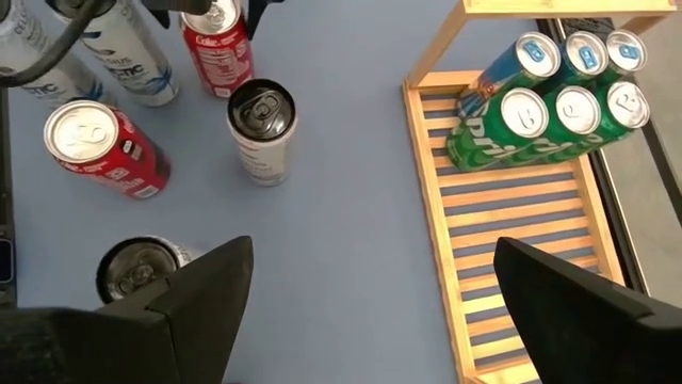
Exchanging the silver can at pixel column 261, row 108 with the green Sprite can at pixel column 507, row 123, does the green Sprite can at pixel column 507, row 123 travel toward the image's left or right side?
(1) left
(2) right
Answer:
1
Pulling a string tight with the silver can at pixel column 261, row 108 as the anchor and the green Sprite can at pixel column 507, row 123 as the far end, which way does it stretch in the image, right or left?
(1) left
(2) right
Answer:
2
